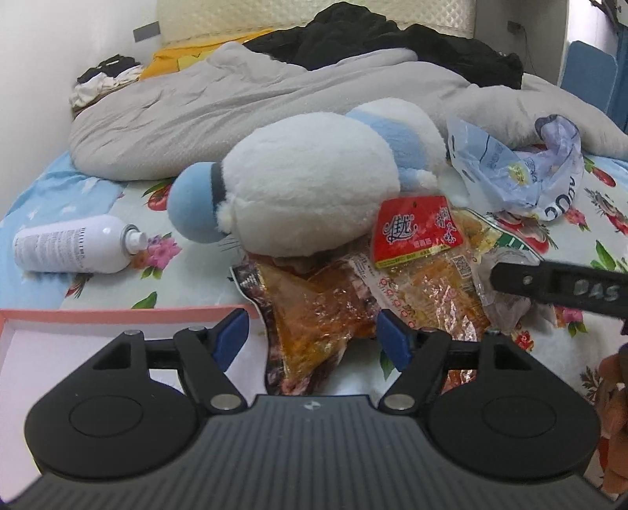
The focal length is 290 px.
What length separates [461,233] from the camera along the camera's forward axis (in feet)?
0.766

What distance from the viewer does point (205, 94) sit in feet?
1.645

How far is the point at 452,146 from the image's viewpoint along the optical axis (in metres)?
0.284

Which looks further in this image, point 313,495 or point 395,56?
point 395,56

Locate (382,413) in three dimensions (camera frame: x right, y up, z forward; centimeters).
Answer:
(1.5, -3.7, 5.6)

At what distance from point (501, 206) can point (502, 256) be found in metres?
0.106

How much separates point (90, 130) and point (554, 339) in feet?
2.659

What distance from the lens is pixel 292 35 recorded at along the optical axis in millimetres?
664

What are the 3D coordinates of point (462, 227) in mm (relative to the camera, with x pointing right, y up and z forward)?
(138, 17, 246)

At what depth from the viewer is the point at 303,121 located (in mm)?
193

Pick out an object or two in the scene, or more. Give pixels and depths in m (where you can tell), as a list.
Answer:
- white spray bottle (74, 243): 0.211 m
- crumpled pale blue bag (514, 168): 0.302 m
- orange-brown clear packet (314, 314)
- red-labelled packet (415, 232): 0.208 m
- grey duvet (235, 102): 0.355 m
- pink-rimmed white box (59, 318)

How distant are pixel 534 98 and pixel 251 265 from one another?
608 millimetres

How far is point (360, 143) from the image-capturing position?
0.190 meters

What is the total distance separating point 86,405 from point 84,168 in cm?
52.6

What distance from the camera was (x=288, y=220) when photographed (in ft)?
0.580

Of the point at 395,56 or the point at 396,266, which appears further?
the point at 395,56

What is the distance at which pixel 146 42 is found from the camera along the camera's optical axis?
1.193 m

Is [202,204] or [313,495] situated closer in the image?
[313,495]
